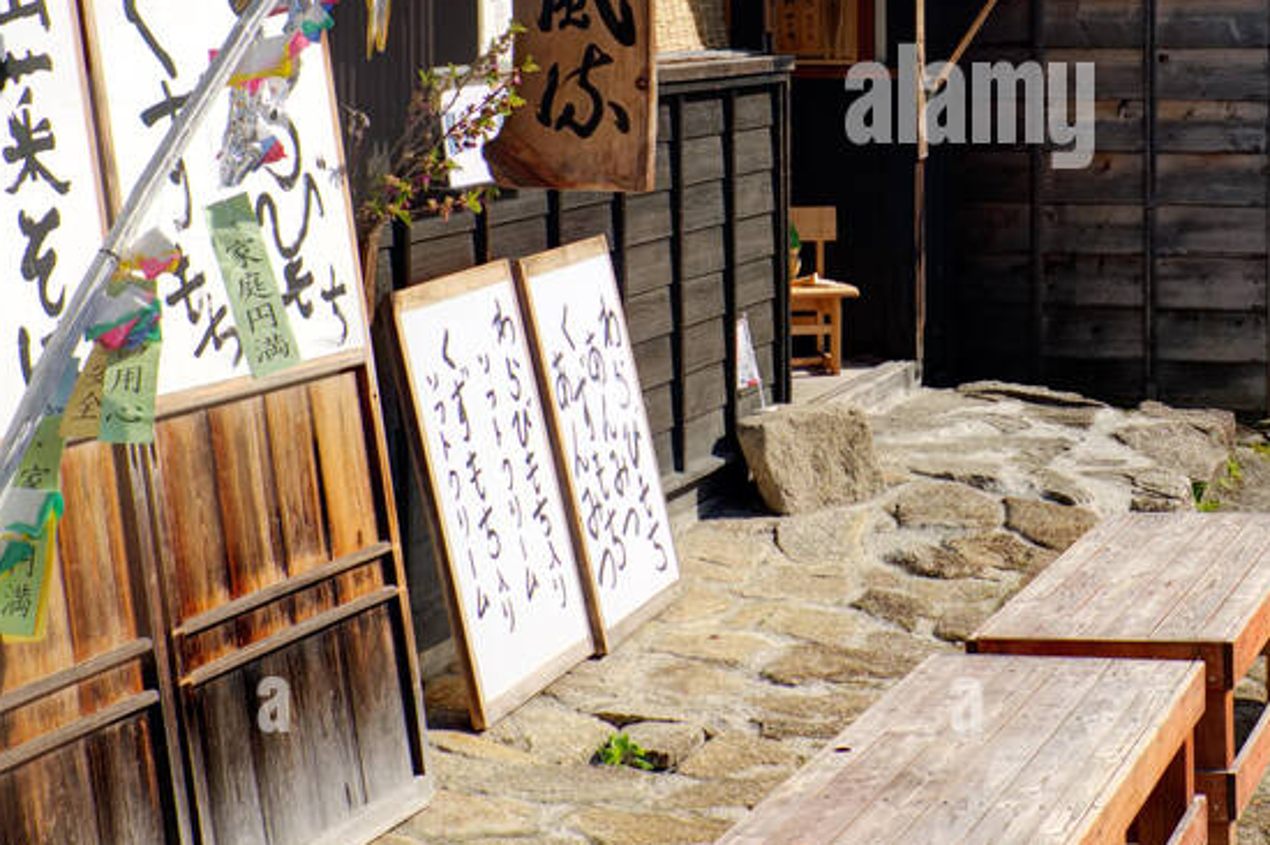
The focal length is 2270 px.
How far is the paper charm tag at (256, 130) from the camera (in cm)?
607.8
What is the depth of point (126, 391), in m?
5.22
